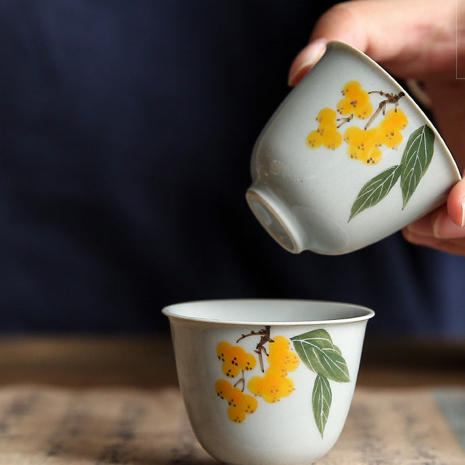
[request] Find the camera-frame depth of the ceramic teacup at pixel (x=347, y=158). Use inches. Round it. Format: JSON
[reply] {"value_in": 14}
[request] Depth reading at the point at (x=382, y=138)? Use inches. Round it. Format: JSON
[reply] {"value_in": 14}
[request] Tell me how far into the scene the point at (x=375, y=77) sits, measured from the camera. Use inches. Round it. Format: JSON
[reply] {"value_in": 14}
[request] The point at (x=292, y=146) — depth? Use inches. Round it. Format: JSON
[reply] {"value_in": 14}
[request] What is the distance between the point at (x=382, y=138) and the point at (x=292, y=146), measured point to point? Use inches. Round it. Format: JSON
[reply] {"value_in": 1}
